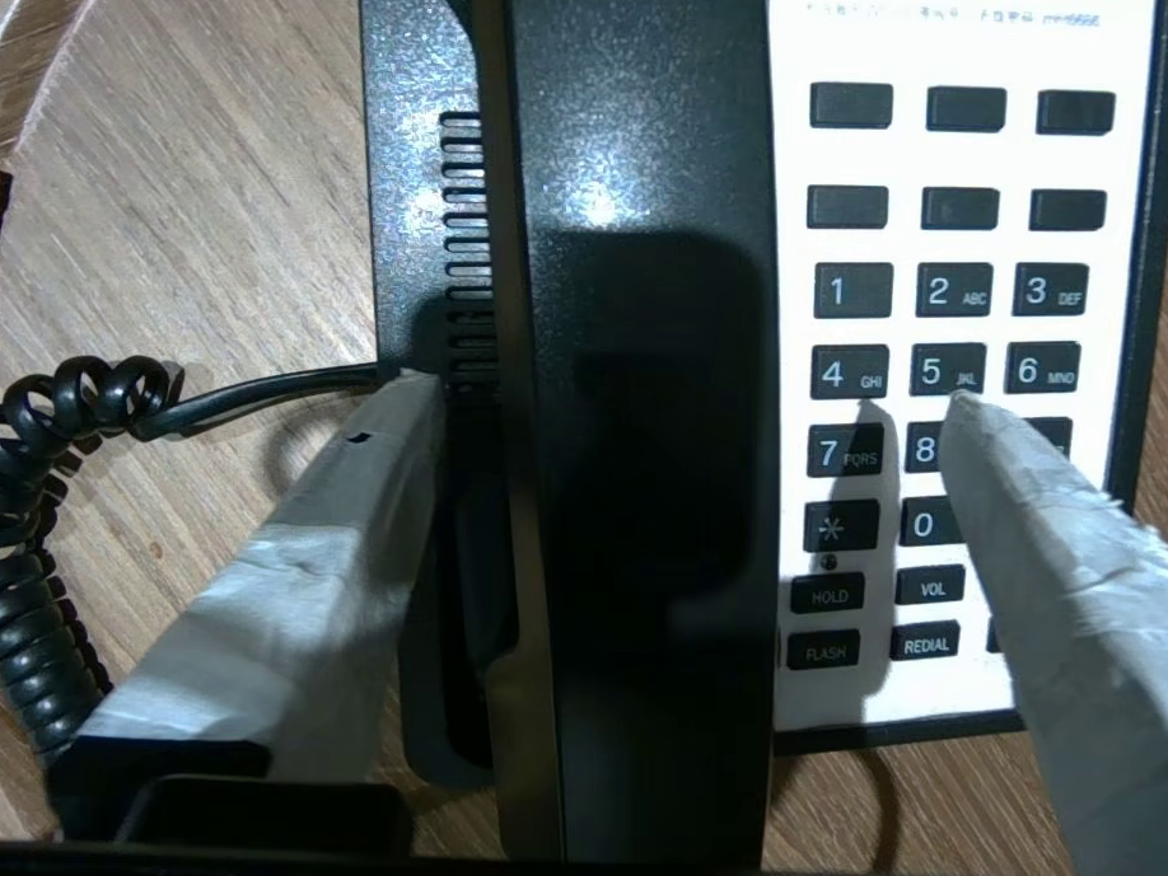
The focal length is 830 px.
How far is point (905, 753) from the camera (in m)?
0.203
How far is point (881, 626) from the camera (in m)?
0.157
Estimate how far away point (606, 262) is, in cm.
10.8
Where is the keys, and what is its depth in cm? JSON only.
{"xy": [926, 362], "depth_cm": 14.3}
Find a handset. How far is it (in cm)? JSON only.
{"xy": [635, 401], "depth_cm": 11.1}
